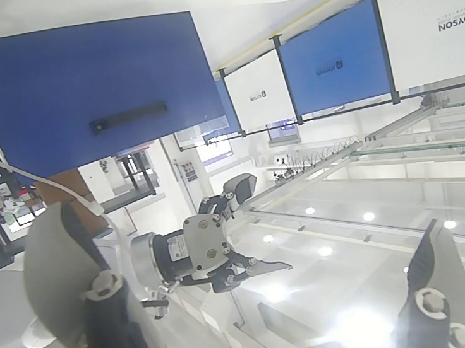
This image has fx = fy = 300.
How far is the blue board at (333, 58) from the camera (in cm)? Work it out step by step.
True size ≈ 92.7 cm
Opposite edges: (324, 21), (345, 102)
Size in the image = √((345 − 324)² + (102 − 21)²) = 84 px
Depth = focal length × true size ÷ size in the image = 300 × 92.7 ÷ 84 = 331.1 cm
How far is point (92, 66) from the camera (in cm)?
49.2
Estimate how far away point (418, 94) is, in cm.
294.6
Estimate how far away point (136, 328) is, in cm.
7.9
